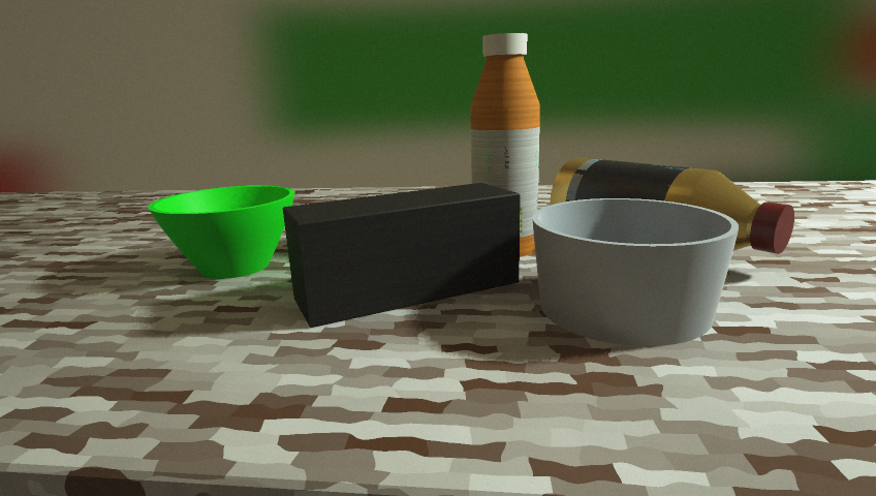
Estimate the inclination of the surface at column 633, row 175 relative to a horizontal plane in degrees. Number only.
33
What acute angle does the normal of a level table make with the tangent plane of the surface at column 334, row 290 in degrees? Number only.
0
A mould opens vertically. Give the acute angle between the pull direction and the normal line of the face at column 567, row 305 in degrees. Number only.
83
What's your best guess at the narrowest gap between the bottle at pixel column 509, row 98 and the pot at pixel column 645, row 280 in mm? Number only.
54
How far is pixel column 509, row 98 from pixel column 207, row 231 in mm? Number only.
214
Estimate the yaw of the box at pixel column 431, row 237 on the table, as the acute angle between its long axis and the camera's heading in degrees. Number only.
65
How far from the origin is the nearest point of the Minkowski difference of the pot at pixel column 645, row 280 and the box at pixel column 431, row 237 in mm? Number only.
16
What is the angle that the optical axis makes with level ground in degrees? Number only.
17
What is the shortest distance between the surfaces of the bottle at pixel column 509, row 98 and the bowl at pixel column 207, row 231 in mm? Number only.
128
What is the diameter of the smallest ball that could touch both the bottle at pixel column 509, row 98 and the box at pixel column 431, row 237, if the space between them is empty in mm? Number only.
14
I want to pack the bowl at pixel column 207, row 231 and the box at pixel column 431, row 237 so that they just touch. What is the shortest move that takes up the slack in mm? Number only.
40
